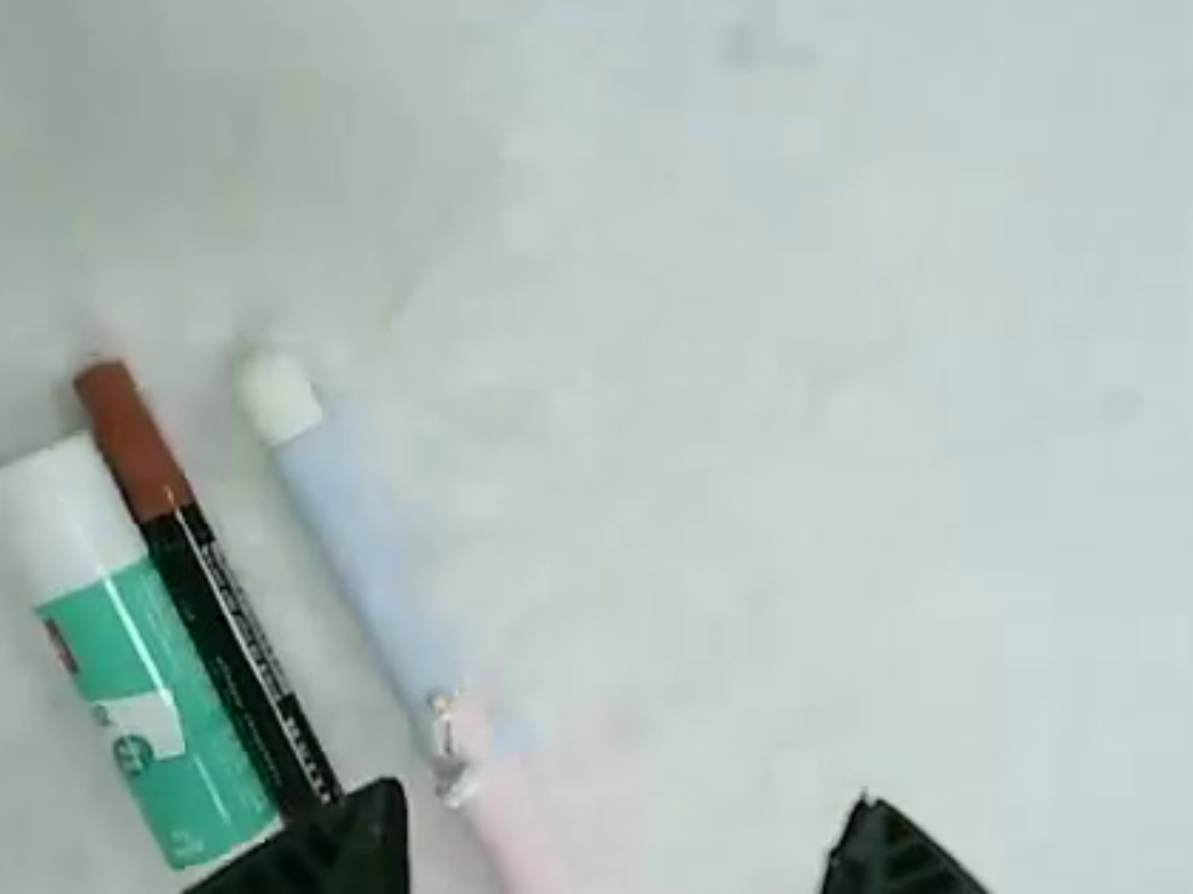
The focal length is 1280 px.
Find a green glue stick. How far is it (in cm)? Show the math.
Position in the image: (106, 613)
Edge pixels: (76, 680), (183, 627)
Span in the image = sqrt((183 - 76)^2 + (680 - 627)^2) = 119 px
True span: about 1.8 cm
Depth = focal length * true span / span in the image = 1280 * 1.8 / 119 = 19.4 cm
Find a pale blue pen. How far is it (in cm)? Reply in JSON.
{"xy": [488, 784], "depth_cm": 21.7}
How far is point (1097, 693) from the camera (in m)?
0.226
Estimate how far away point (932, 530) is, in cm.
21.8
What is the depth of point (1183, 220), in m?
0.214
